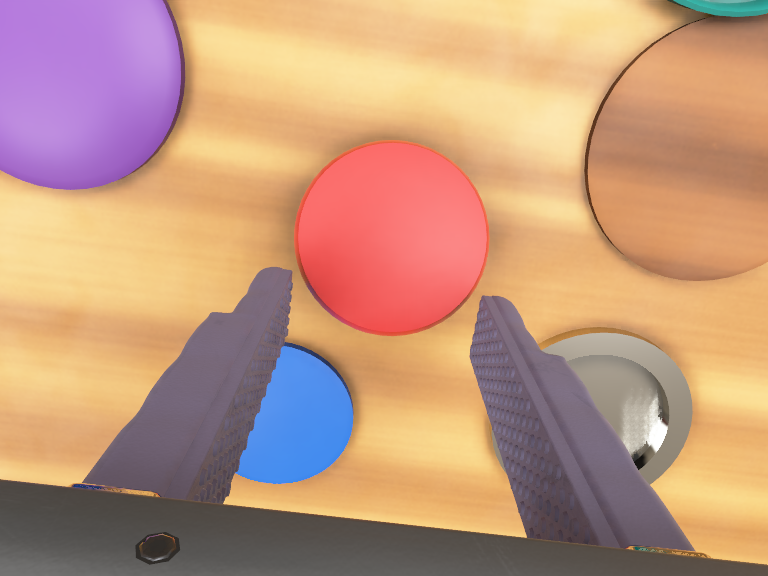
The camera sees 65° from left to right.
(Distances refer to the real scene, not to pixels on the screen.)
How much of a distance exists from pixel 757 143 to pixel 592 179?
6.2 centimetres

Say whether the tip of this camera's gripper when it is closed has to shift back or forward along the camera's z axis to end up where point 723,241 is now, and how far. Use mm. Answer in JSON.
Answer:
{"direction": "forward", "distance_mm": 30}

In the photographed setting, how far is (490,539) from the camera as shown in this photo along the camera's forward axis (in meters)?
0.076

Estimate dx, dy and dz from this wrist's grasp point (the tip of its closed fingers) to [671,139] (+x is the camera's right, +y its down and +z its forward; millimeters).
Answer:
(108, -65, 17)

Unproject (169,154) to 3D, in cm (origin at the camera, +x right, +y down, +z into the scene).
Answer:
(-8.2, -5.1, 23.1)

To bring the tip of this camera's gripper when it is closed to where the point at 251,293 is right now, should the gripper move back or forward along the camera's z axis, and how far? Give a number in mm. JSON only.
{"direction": "back", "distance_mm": 32}

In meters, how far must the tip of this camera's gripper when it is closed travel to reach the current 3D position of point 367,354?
0.055

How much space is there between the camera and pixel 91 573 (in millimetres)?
63

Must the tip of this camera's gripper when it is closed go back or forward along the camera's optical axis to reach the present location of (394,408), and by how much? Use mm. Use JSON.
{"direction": "forward", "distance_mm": 59}

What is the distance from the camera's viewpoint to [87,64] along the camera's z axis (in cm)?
20.9

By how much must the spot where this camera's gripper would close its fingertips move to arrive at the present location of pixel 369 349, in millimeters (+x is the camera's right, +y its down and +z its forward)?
(-6, 17, 50)

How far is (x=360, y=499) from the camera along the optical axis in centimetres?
28.3

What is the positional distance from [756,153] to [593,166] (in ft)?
0.201

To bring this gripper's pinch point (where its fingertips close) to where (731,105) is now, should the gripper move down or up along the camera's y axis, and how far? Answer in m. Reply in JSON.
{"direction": "up", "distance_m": 0.076}

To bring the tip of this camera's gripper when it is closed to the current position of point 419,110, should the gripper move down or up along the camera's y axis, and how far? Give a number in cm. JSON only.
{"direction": "up", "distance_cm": 7.6}

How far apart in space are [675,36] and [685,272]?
3.54 inches

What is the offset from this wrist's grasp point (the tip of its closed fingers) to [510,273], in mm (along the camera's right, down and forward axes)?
(52, -15, 39)

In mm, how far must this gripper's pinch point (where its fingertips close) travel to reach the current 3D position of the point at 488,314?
37

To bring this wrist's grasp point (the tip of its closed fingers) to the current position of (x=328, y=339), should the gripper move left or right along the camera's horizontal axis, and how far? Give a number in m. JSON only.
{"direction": "left", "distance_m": 0.023}

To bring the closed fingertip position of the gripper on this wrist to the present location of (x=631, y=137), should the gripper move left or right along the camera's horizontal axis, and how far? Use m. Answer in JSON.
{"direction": "right", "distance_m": 0.093}
